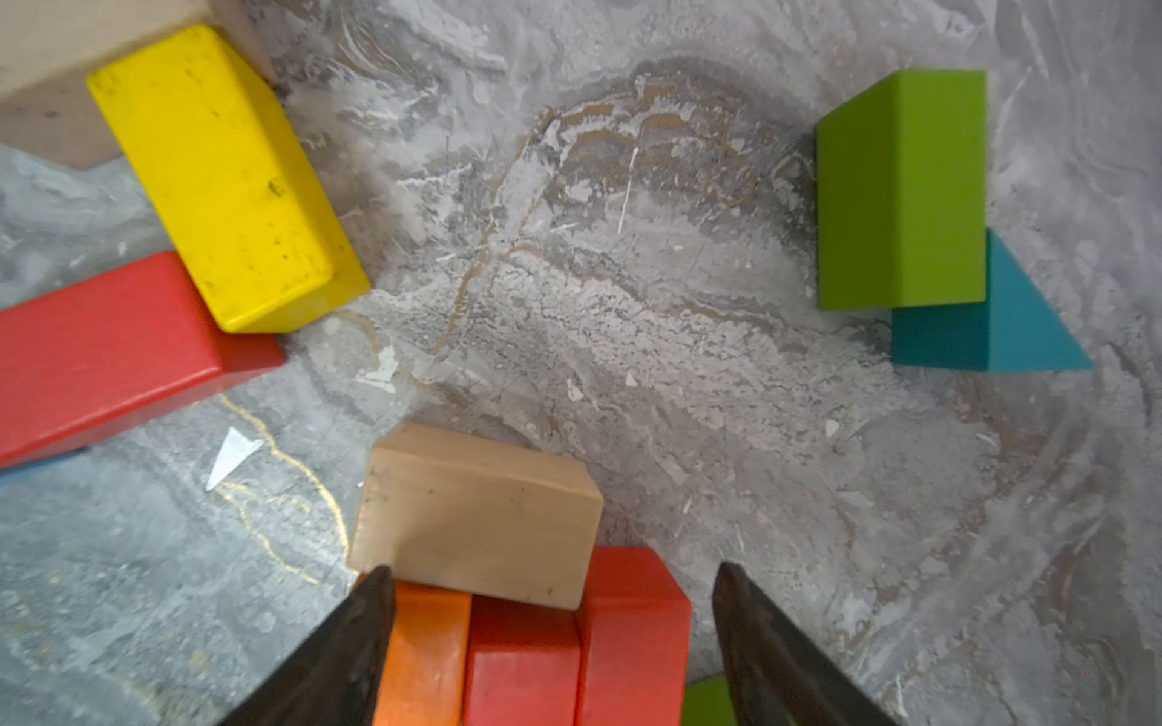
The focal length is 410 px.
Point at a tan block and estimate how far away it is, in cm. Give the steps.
Pixel: (478, 512)
Endpoints: (363, 491), (594, 541)
Apparent size = sqrt((594 - 363)^2 + (541 - 491)^2) = 236 px
True size: about 6.1 cm
Distance from the camera = focal length * true size / apparent size = 410 * 6.1 / 236 = 10.6 cm
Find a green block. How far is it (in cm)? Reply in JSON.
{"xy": [902, 144], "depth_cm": 11.1}
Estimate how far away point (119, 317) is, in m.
0.09
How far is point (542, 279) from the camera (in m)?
0.13
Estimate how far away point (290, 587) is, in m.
0.12
